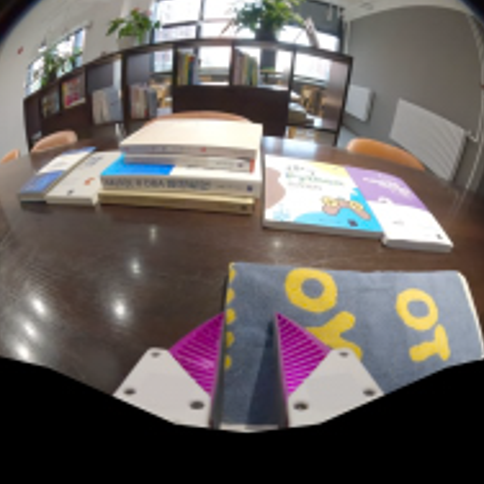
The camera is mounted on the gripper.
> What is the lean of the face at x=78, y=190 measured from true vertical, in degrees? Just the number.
88
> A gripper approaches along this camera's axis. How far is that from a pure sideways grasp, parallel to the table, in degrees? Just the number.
43
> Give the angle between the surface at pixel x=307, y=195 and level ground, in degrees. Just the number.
1
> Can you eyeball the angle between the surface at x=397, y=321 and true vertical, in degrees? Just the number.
89
